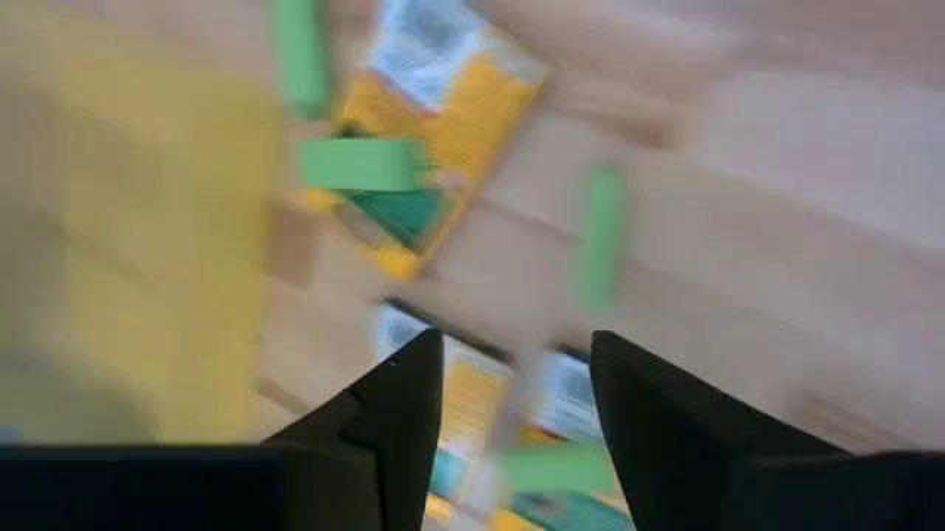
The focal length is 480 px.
Prompt: What translation, sideways and vertical only, points the jaws at the boxes near <428, 102>?
Response: Left by 29 millimetres / up by 50 millimetres.

Prompt: What's the remaining forward stroke to the boxes near <428, 102>?
Response: 113 millimetres.

